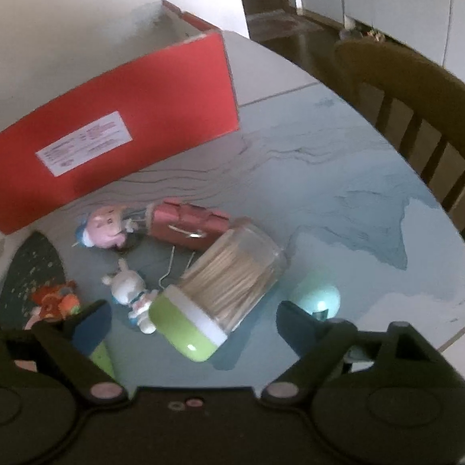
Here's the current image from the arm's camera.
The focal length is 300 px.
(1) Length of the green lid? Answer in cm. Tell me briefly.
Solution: Approximately 4.4 centimetres.
